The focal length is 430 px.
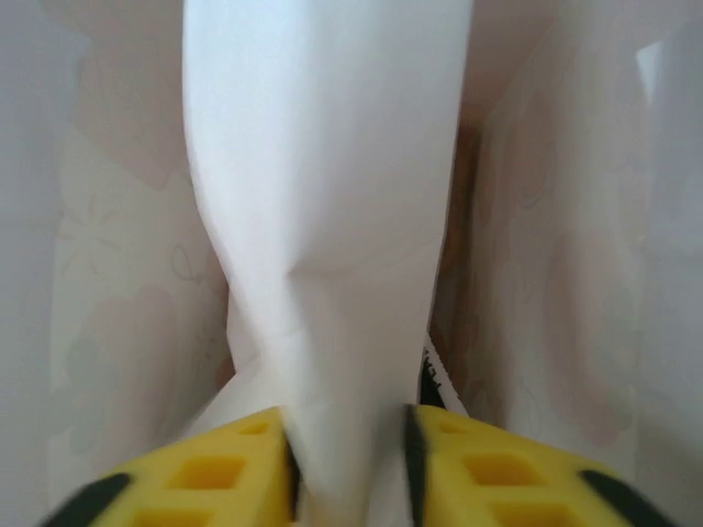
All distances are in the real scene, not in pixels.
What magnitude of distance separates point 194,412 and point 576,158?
0.16 meters

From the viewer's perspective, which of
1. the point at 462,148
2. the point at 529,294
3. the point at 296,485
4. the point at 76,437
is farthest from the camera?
the point at 462,148

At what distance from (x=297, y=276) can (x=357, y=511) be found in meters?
0.05

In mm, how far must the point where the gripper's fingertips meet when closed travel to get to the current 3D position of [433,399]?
93

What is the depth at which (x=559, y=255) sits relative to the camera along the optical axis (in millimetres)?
124

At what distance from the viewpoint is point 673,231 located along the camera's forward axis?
0.245ft

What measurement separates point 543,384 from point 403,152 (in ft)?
0.33

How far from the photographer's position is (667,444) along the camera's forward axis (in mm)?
77

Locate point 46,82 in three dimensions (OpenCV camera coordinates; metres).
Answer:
(-0.059, -0.036, 0.085)

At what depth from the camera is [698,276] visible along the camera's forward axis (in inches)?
2.70

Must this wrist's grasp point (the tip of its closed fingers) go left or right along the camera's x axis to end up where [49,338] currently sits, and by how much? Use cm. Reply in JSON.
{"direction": "left", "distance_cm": 6.7}

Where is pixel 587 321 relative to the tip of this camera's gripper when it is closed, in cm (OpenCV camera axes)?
(5.9, -2.1, 1.5)

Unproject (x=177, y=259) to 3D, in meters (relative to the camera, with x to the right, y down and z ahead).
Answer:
(-0.057, -0.002, 0.146)

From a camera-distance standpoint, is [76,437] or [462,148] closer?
[76,437]

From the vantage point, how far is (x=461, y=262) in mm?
260

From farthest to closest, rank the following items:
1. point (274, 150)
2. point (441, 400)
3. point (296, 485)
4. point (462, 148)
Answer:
point (462, 148) > point (441, 400) > point (296, 485) > point (274, 150)

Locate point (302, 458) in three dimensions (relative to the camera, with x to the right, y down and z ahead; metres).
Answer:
(-0.008, 0.034, 0.076)

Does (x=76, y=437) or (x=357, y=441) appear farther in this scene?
(x=76, y=437)

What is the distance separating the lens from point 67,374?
0.10m

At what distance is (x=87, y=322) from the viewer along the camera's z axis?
0.11 m

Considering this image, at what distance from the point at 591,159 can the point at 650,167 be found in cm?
2.5

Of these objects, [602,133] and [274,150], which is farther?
[602,133]

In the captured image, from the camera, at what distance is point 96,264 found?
0.11 metres

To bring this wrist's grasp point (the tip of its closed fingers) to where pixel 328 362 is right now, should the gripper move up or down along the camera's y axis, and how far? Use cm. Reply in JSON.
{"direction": "up", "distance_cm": 1.9}

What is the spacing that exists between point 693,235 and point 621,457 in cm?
5.1

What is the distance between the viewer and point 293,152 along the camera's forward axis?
61 millimetres
